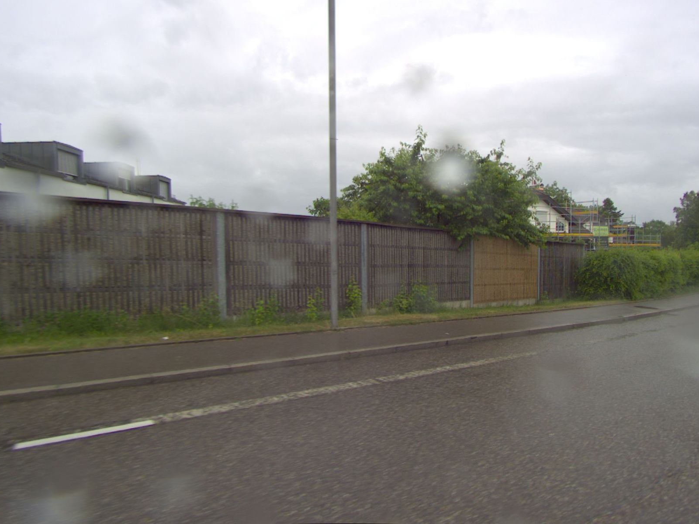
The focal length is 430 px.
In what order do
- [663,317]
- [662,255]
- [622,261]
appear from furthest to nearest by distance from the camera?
[662,255] > [622,261] > [663,317]

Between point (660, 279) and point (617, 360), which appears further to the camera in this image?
point (660, 279)

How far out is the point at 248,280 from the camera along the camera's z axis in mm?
9370

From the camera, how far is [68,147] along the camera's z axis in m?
20.4

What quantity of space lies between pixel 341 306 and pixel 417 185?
450 centimetres

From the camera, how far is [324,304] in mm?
10476

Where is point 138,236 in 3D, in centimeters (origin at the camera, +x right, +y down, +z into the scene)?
(-404, -47, 822)

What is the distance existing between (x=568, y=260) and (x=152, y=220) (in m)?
18.3

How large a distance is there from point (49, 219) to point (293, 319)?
190 inches

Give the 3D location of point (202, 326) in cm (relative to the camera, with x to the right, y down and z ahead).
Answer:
(-283, 120, 828)

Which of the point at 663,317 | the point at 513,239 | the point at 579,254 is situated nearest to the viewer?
the point at 663,317

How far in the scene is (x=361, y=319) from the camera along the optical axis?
31.2ft

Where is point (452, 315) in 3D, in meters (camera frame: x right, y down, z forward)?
(2.62, 1.30, 10.88)

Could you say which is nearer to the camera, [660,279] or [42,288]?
[42,288]

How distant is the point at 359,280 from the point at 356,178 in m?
6.48

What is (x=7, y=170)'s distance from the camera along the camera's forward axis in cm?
1677

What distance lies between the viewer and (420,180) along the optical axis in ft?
43.2

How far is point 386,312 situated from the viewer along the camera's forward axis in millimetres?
10690

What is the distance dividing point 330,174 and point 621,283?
15.9 metres

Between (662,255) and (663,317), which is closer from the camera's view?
(663,317)

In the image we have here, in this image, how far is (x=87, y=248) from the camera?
782 centimetres

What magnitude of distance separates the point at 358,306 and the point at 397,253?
79.7 inches

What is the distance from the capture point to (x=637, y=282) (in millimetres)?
19207
